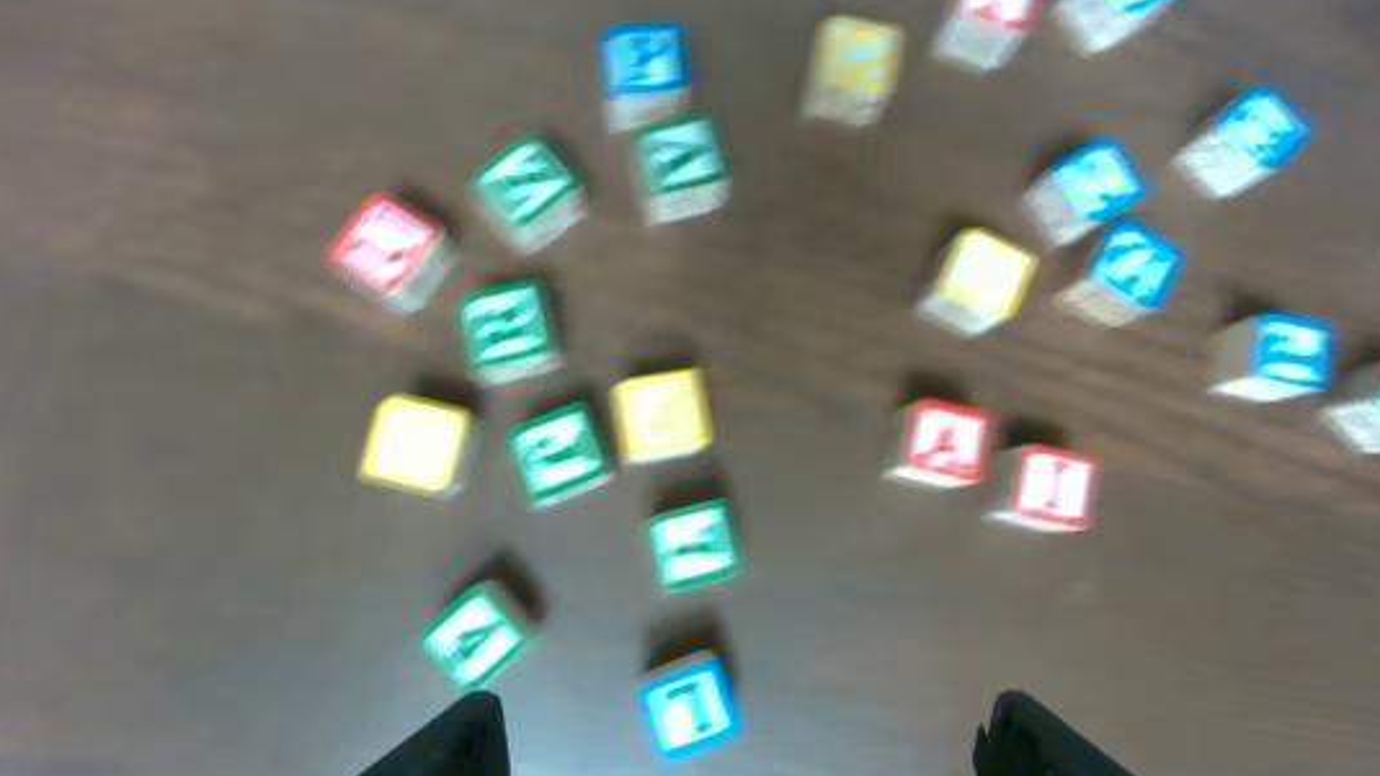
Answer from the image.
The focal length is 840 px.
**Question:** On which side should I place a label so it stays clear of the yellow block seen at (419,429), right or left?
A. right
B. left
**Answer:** A

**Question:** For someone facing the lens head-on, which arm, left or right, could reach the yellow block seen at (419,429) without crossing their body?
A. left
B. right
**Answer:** B

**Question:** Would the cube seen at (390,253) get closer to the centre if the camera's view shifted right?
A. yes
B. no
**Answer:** B

